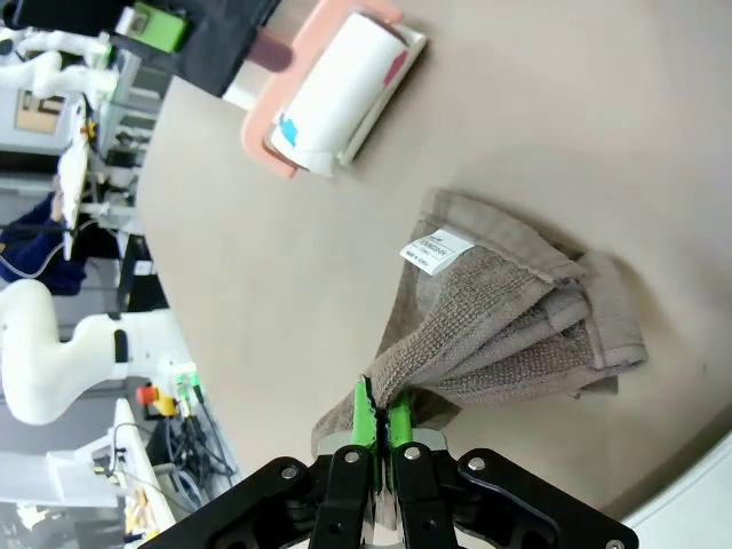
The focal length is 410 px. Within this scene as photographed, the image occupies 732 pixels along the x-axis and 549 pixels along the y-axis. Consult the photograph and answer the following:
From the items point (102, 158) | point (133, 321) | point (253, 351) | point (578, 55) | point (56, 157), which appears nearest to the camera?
point (578, 55)

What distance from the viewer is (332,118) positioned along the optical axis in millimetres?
248

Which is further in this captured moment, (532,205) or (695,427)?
(532,205)

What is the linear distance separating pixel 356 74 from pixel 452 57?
64mm

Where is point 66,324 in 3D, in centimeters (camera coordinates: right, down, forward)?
(-262.4, 34.7, 300.7)

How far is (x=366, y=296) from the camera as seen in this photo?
287 mm

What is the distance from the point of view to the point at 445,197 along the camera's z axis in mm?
232

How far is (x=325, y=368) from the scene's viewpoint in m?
0.32

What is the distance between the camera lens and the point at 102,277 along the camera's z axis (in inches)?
124.36

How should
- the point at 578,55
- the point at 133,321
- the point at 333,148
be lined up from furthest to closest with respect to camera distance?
the point at 133,321 > the point at 333,148 > the point at 578,55

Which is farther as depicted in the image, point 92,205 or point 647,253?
point 92,205

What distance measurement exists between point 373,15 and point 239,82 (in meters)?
0.10

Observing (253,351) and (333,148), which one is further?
(253,351)

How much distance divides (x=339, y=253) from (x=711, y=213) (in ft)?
0.79

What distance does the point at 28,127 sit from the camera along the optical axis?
1.90 metres

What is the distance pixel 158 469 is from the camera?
2.679 ft

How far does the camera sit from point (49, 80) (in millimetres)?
1178

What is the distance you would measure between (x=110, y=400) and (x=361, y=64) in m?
3.70

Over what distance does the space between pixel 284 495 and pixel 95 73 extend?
1.99m

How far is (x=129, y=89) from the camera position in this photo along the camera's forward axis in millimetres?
1486

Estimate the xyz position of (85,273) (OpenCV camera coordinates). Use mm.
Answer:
(-1777, -68, 2237)

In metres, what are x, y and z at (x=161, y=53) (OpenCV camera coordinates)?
(-0.129, -0.146, 0.214)

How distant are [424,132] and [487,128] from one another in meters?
0.04
